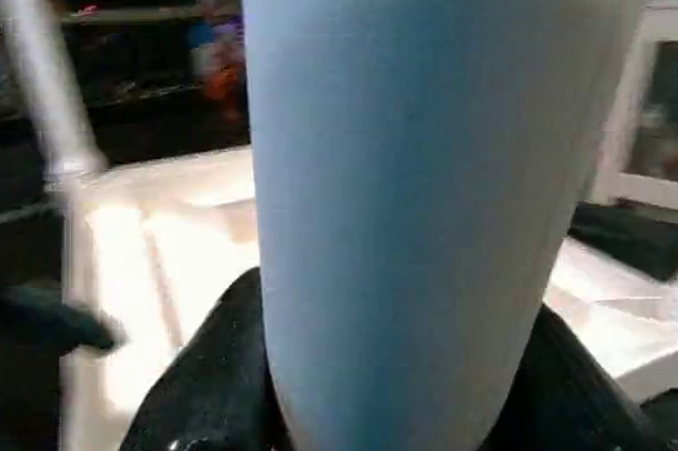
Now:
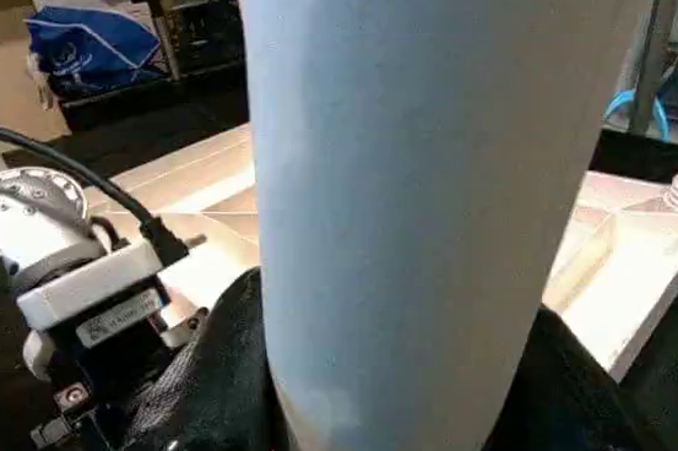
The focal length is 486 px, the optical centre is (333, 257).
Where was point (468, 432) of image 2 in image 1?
on the gripper
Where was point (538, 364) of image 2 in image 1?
on the gripper
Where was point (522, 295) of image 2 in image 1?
on the gripper
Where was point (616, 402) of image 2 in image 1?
on the gripper
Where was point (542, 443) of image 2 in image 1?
on the gripper
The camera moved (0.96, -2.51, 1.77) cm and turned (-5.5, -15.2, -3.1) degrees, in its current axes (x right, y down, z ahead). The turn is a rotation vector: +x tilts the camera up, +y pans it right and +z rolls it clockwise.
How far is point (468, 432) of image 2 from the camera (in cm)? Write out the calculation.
Match in image 1: it moves with the camera, so can't triangulate
Estimated depth: about 7.0 cm
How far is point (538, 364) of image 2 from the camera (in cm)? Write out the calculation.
Match in image 1: it moves with the camera, so can't triangulate
Estimated depth: about 7.0 cm
